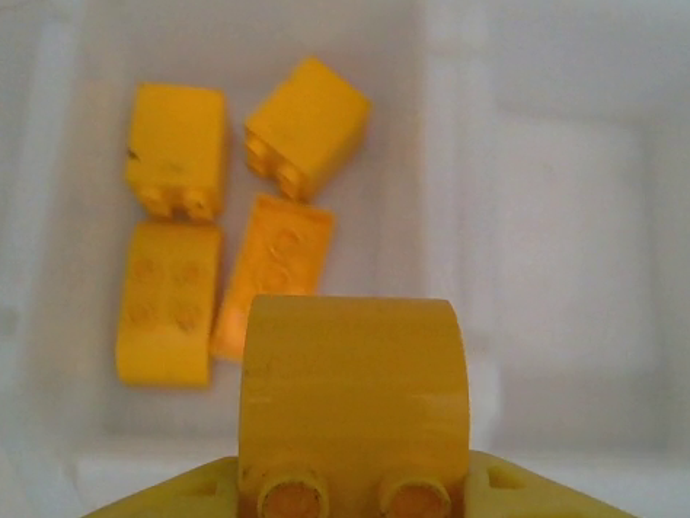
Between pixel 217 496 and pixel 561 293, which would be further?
pixel 561 293

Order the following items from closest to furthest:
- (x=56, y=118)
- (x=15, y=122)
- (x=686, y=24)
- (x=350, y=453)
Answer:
(x=350, y=453) < (x=56, y=118) < (x=686, y=24) < (x=15, y=122)

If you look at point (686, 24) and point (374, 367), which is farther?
point (686, 24)

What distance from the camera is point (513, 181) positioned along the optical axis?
246 mm

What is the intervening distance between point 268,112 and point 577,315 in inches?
5.81

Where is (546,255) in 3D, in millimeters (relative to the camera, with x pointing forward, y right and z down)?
(240, 84, -1)

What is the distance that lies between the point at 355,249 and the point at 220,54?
91mm

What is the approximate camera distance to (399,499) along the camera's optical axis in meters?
0.074

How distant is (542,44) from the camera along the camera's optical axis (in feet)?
0.688

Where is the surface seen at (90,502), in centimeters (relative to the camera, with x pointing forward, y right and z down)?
(17.7, -8.0, 7.7)

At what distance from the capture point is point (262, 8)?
192 millimetres

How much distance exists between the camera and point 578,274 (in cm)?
24.0

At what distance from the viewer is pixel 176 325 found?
19.6 cm

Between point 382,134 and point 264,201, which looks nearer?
point 264,201

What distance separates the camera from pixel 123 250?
0.208 meters

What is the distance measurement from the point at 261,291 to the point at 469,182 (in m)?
0.086

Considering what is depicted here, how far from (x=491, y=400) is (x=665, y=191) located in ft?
0.498

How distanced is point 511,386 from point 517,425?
1.5cm

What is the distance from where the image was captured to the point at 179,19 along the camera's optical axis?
198mm

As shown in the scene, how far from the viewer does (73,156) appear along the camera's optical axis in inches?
6.44

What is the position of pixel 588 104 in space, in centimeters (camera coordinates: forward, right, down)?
(24.7, 10.4, -6.6)

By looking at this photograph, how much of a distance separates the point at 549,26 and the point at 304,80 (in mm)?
88

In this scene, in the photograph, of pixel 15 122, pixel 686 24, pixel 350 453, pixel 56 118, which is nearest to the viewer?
pixel 350 453
